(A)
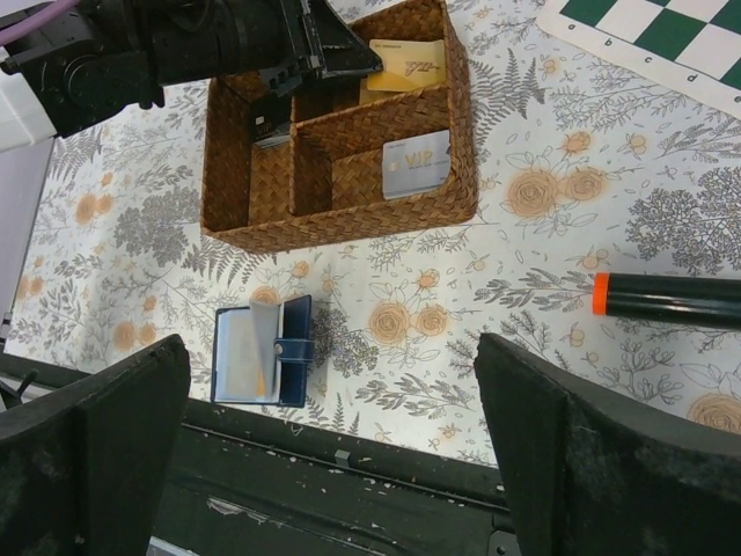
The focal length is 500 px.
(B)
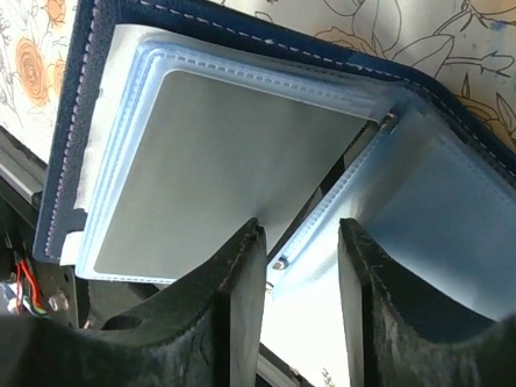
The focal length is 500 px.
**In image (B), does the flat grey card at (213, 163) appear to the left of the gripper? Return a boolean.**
True

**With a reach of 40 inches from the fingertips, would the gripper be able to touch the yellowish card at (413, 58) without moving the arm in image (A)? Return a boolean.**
True

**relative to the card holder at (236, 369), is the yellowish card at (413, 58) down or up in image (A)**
Up.

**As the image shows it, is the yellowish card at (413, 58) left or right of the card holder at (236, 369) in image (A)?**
Right.

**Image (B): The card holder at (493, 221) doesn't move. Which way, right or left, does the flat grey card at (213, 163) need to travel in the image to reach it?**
Right.

